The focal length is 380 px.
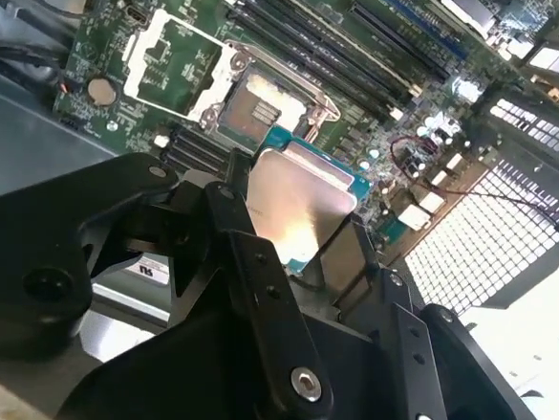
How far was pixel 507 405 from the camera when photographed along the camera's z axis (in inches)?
3.32

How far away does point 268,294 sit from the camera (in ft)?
0.259

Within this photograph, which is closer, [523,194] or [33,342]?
[33,342]

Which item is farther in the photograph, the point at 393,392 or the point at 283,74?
the point at 283,74

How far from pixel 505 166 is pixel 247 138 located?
19.6 centimetres

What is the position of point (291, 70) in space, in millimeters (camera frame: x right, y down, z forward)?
(9, -104, 281)

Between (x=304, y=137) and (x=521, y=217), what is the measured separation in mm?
164

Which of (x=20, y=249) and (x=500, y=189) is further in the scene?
(x=500, y=189)

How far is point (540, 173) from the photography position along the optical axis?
0.799 ft

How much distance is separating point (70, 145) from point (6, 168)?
0.054m

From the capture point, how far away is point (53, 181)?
8.2cm

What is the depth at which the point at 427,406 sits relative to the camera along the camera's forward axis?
70 millimetres

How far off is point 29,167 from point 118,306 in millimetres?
123

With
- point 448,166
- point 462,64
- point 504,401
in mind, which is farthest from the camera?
point 448,166

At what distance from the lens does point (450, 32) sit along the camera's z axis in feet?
0.880

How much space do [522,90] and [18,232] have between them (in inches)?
11.56

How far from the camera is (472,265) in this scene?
259 mm

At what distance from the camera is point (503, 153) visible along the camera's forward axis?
0.917 ft

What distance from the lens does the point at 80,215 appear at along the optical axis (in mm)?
77

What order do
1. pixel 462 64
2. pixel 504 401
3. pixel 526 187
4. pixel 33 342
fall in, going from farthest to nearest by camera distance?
pixel 462 64 → pixel 526 187 → pixel 504 401 → pixel 33 342

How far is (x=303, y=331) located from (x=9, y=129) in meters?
0.287

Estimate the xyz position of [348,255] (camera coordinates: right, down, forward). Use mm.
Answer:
(25, 17, 137)

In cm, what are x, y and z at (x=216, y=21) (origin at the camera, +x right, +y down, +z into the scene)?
(-4.4, -13.2, 26.5)
